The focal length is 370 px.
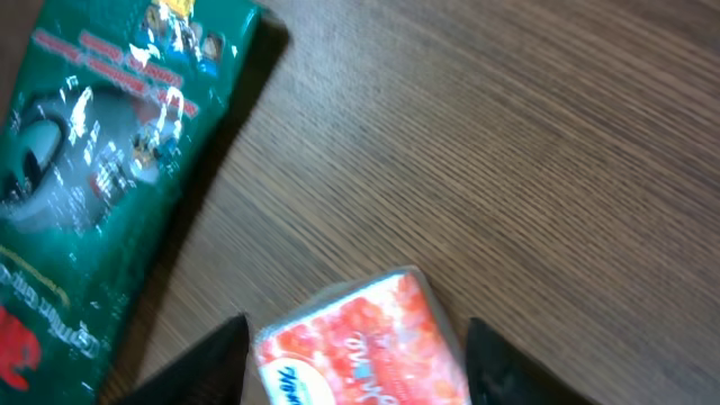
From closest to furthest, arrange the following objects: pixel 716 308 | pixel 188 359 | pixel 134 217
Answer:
pixel 188 359
pixel 716 308
pixel 134 217

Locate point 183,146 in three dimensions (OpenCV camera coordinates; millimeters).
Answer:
(-83, -26, 176)

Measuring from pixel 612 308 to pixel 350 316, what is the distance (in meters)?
0.10

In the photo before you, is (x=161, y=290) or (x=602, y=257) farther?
(x=161, y=290)

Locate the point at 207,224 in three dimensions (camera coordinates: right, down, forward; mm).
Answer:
(-76, 12, 185)

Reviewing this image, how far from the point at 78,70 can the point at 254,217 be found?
12.6 cm

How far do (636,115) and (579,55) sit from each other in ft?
0.10

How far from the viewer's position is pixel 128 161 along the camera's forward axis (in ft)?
0.59

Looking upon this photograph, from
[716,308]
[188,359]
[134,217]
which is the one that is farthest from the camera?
[134,217]

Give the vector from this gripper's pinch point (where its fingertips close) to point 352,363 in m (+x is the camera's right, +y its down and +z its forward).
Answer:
(-0.001, 0.026, 0.040)

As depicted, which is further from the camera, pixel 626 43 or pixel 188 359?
pixel 626 43

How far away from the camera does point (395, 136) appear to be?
16.2 cm

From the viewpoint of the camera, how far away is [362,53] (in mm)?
168

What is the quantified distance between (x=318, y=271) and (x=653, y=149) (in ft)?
0.47

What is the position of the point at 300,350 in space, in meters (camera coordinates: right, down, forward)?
(-0.022, 0.058, 0.142)

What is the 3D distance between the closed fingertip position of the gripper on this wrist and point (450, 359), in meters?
0.05

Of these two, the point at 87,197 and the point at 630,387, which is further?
the point at 87,197

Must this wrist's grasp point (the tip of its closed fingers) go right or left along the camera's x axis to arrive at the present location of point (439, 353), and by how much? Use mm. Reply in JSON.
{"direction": "right", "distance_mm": 29}

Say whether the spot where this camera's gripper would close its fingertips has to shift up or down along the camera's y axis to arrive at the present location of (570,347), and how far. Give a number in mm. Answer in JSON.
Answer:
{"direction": "down", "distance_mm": 21}

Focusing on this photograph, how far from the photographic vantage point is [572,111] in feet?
0.47

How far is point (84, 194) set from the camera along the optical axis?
0.18 meters

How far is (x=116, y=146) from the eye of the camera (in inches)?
7.21

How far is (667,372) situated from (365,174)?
13.5 centimetres

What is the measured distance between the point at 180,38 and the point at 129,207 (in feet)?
0.28

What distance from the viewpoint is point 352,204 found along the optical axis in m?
0.17

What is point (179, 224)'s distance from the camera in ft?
0.62

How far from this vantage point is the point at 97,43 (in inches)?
7.44
